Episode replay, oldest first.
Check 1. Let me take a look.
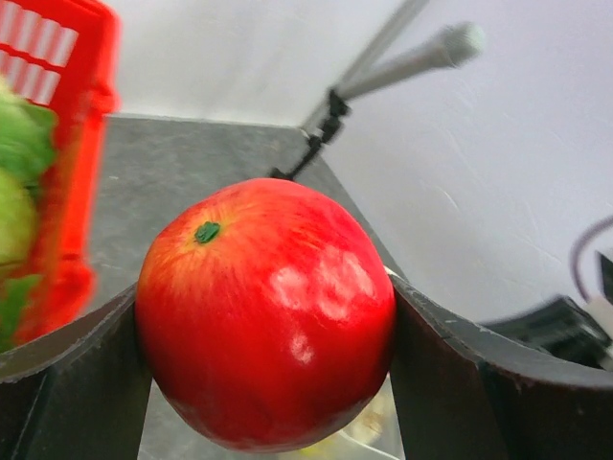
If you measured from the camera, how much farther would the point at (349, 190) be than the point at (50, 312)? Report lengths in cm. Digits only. 81.4
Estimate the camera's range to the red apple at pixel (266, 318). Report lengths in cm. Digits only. 9.2
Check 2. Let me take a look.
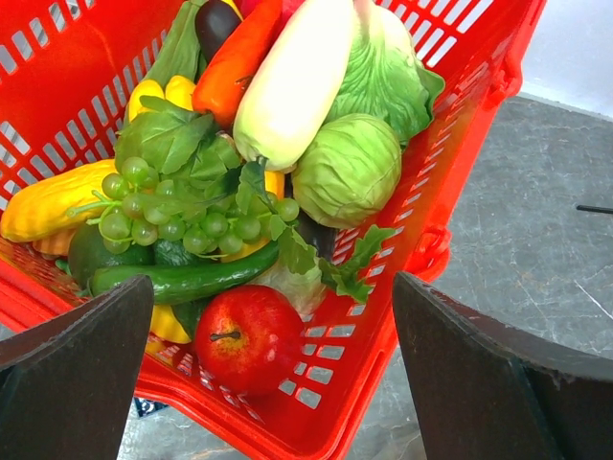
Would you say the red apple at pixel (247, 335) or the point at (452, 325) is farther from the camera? red apple at pixel (247, 335)
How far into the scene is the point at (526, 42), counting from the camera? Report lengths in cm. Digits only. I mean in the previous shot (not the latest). 76.0
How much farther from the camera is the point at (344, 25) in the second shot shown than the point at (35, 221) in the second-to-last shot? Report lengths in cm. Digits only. 5.6
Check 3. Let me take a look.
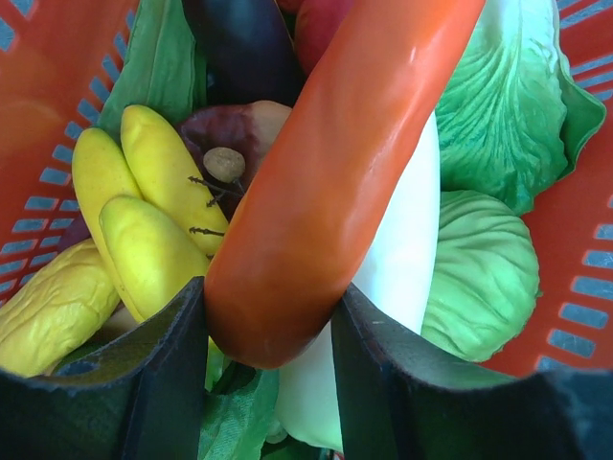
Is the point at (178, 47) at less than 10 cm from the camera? nope
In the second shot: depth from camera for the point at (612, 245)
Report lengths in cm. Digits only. 61.1
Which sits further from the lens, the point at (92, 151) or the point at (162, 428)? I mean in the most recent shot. point at (92, 151)
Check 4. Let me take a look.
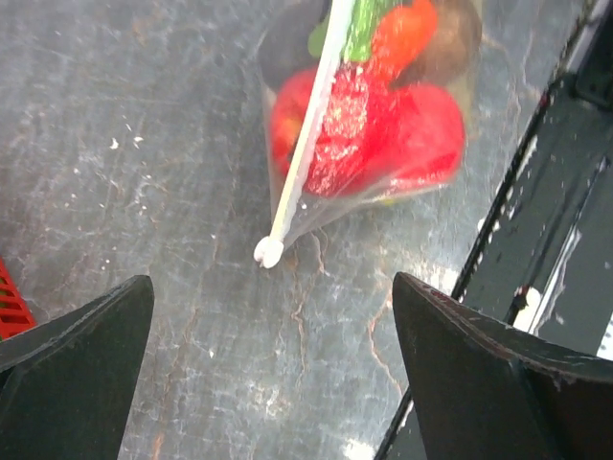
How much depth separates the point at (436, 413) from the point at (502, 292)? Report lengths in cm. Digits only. 25.5
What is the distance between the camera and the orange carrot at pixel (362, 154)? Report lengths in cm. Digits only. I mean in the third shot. 10.5
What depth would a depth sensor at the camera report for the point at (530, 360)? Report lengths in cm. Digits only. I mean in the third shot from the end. 7.6
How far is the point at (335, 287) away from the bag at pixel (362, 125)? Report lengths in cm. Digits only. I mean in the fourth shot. 17.8
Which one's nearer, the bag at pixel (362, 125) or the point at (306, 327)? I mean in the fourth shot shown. bag at pixel (362, 125)
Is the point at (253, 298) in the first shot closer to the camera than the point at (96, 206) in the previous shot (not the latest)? yep
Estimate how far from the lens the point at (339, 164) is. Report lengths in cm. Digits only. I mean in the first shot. 102.0
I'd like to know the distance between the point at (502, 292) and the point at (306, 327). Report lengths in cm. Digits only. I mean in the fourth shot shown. 17.0
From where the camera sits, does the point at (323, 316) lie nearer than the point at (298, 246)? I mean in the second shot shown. nope
